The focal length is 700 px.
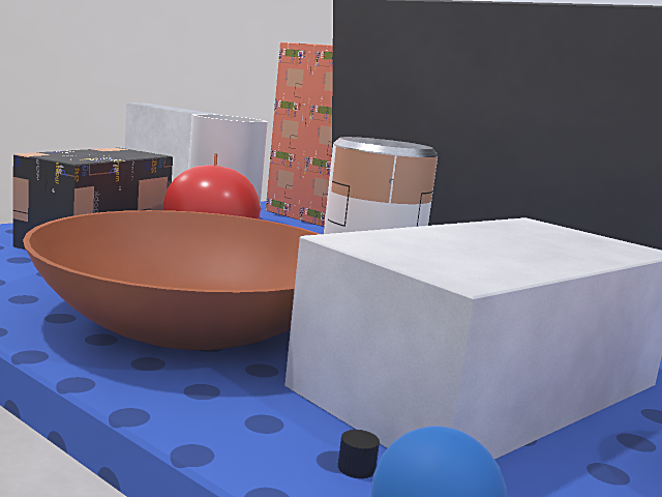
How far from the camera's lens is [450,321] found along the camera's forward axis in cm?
26.5

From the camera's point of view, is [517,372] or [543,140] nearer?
[517,372]

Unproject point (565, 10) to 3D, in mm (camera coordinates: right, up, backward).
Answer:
(162, 165, -491)

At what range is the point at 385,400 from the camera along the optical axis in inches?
11.57

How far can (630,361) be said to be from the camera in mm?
368

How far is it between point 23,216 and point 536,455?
40.5 cm

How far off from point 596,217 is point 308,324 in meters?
0.290

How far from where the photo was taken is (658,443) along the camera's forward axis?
330 mm

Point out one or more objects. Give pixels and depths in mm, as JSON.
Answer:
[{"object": "cap", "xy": [358, 454], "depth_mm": 268}, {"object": "laptop", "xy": [574, 124], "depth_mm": 511}, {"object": "box", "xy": [301, 134], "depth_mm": 748}, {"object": "bowl", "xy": [173, 263], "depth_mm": 474}]

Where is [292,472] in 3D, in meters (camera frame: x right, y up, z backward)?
(-0.015, -0.086, -0.270)

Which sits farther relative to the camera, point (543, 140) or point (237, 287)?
point (543, 140)

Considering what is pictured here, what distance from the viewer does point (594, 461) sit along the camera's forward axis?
1.004ft

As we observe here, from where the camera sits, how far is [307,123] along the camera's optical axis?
74.0cm

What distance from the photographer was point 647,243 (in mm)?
508

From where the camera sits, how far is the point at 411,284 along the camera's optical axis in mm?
279

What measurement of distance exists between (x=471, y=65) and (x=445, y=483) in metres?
0.400

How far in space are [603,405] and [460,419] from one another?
125 millimetres
